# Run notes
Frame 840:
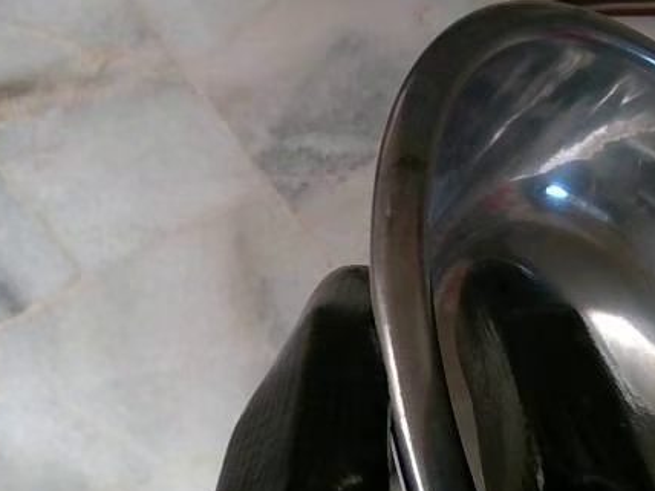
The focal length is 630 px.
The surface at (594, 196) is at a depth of 16.0 cm.
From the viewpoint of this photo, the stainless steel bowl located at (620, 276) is 16.4 cm away.
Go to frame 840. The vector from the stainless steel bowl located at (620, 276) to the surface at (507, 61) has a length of 8.1 cm.
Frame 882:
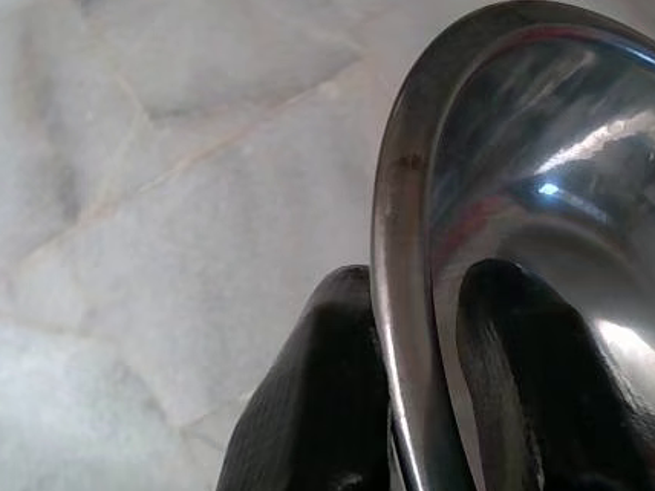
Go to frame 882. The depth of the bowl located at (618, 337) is 16.5 cm.
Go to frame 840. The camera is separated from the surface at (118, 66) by 76.7 cm.
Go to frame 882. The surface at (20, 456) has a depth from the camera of 67.5 cm.
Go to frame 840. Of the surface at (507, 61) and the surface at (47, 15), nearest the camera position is the surface at (507, 61).
